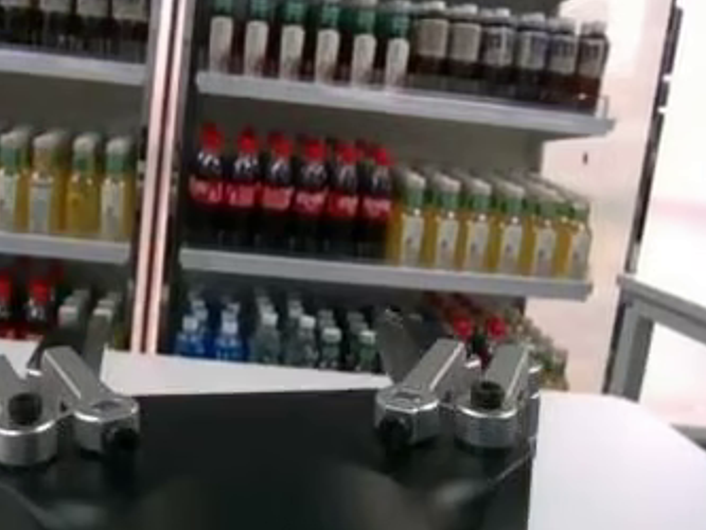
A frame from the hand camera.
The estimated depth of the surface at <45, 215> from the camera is 134.3 cm.
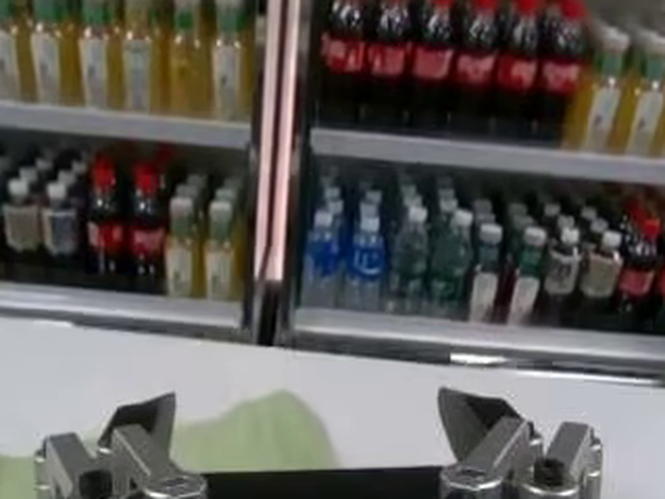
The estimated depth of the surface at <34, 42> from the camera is 113.0 cm.
